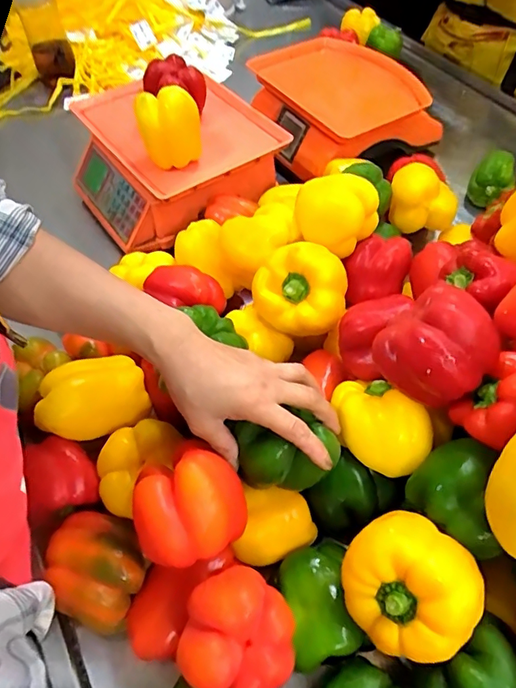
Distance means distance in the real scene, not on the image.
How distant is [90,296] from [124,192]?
0.388 meters

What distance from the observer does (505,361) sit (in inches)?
15.16

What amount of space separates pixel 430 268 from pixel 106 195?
1.630 ft

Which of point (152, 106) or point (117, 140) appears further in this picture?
point (117, 140)

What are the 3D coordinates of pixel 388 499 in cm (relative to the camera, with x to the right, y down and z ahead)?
(12.5, 14.8, 45.5)

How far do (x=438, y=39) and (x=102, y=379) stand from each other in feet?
3.423

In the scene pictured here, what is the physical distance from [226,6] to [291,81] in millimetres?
438

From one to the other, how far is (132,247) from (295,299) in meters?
0.323

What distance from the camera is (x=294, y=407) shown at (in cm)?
41.9

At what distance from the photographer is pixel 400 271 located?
1.835 ft

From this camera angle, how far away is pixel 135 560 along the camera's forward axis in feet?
1.412

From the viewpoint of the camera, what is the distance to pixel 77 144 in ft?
4.114

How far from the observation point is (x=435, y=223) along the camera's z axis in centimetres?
66.3

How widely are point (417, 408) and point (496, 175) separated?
0.519m

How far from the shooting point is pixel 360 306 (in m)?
0.505

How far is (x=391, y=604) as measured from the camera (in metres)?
0.354

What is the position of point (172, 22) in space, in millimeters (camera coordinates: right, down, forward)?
(-187, -702, 1044)

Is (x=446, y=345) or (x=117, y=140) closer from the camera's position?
(x=446, y=345)

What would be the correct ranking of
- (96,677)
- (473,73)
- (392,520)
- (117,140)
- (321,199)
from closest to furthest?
(392,520)
(96,677)
(321,199)
(117,140)
(473,73)

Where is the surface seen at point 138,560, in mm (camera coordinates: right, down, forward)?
(-108, 196, 433)

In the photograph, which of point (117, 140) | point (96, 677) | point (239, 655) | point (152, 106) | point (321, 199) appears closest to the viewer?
point (239, 655)

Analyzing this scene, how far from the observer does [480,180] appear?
0.779m

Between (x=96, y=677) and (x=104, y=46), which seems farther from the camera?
(x=104, y=46)
